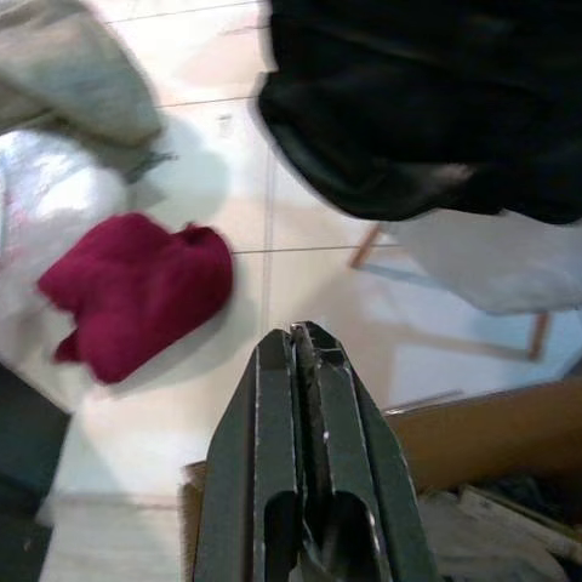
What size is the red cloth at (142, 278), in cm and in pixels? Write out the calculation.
Physical size ≈ 33.7 cm
Endpoints: (77, 325), (211, 230)
Size in pixels = √((211 - 77)² + (325 - 230)²) = 164 px
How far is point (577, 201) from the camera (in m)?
0.48
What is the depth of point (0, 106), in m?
0.96
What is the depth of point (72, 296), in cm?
87.4
